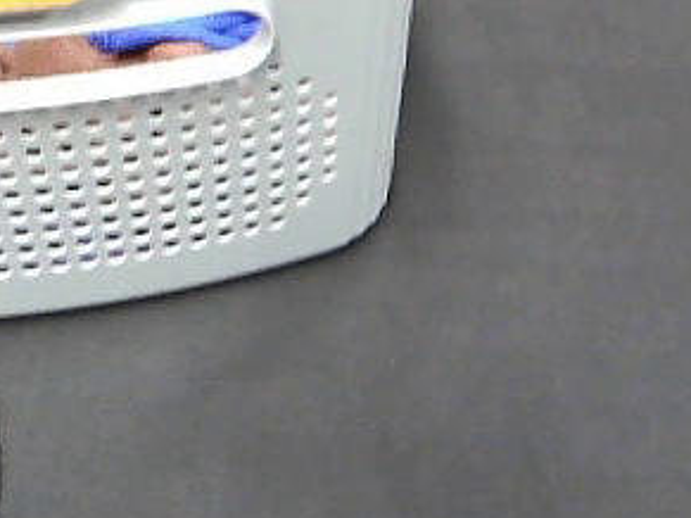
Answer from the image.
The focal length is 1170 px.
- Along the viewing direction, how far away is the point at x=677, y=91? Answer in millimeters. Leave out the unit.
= 555
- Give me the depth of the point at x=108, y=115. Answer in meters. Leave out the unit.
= 0.378
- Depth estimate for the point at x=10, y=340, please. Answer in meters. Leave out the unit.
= 0.460
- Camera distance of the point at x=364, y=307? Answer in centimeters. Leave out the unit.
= 47.4
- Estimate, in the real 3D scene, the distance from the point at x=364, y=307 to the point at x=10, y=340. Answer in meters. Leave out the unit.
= 0.137
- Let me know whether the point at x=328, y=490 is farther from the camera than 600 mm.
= no
